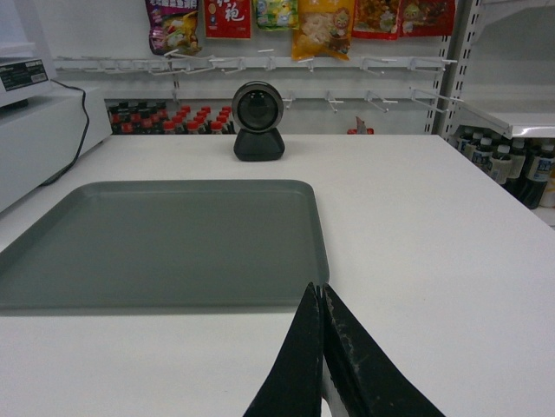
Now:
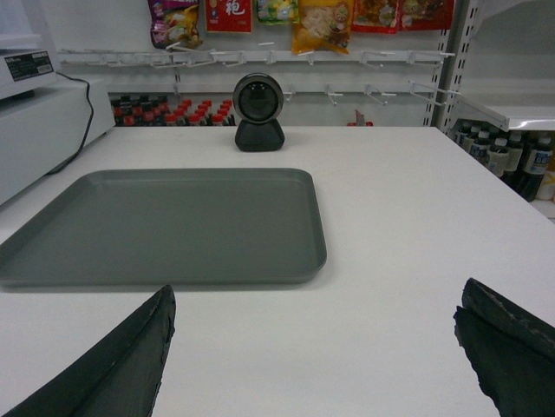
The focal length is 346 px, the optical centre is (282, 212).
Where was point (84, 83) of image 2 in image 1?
[80, 92]
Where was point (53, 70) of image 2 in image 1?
[47, 79]
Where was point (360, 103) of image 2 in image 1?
[360, 110]
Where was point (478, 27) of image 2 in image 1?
[479, 33]
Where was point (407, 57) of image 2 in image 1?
[408, 64]
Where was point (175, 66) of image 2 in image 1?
[174, 72]
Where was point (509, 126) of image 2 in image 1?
[512, 133]
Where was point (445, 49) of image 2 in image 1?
[446, 56]
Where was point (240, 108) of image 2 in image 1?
[239, 117]
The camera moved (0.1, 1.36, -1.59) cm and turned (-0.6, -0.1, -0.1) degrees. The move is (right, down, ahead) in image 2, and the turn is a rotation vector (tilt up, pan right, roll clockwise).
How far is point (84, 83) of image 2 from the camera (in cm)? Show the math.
Same point in image 1: (80, 92)
Lens distortion: small
Corrected for the turn = (80, 92) rotated by (0.6, 0.1, 0.1) degrees = (80, 88)
Parallax in y = 88 - 83 = 5 px, too small to triangulate
Depth ~ 67.0 cm
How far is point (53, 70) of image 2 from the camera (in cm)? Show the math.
Same point in image 1: (47, 79)
Lens distortion: small
Corrected for the turn = (47, 79) rotated by (0.6, 0.1, 0.1) degrees = (47, 75)
Parallax in x = 47 - 53 = -6 px, too small to triangulate
Depth ~ 59.3 cm
